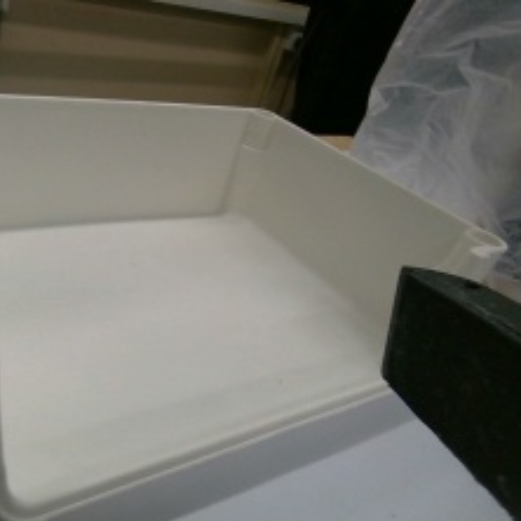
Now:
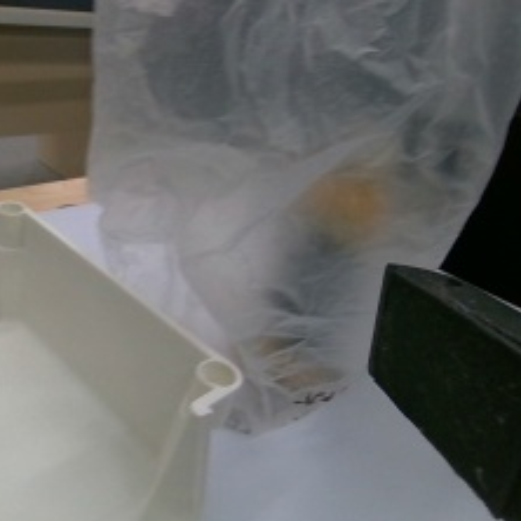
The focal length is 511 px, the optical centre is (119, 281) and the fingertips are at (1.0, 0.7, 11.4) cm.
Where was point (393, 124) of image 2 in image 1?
out of view
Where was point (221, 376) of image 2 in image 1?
[489, 240]
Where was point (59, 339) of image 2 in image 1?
[289, 230]
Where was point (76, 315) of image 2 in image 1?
[316, 206]
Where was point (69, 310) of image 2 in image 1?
[308, 203]
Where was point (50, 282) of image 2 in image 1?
[292, 179]
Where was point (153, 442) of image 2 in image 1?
[380, 316]
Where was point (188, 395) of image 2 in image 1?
[459, 248]
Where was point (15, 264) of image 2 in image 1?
[257, 163]
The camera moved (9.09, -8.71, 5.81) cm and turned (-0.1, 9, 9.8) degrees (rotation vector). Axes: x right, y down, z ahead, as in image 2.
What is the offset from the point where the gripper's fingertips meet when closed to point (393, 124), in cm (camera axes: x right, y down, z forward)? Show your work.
Match in image 1: out of view, so can't triangulate
Depth by eye ≈ 14.1 cm
Right of the camera = (x − centre x) × depth / focal length = (393 − 119) × 14.1 / 511 = 7.6 cm
Down from the camera = (y − centre y) × depth / focal length = (124 − 281) × 14.1 / 511 = -4.3 cm
From the fingertips = (right, down, depth) − fingertips = (7.6, -4.3, 14.1) − (1.0, 0.7, 11.4) = (6.6, -5.0, 2.7) cm
If I closed now, would that point be between the fingertips? no
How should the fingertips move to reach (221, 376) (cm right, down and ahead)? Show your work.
Match in image 1: (489, 240)
Lens distortion: small
Without the rotation = (489, 240) rotated by (0.1, -9, -9.8) degrees = (368, 193)
Shift in y = 193 − 376 = -183 px
Pixels from centre = 193 − 281 = -88 px
Depth = (focal length × move down − pixels from centre × move ahead) / shift = (511 × (-8.71) − (-88) × 5.81) / (-183) = (-4450.81 − (-511.28)) / (-183) = -3939.53 / (-183) = 21.5 cm
Right of the camera = (x − centre x) × depth / focal length = (221 − 119) × 21.5 / 511 = 4.3 cm
Down from the camera = (y − centre y) × depth / focal length = (376 − 281) × 21.5 / 511 = 4.0 cm
From the fingertips = (right, down, depth) − fingertips = (4.3, 4.0, 21.5) − (1.0, 0.7, 11.4) = (3.3, 3.3, 10.1) cm
If I closed now, would that point be between the fingertips? no
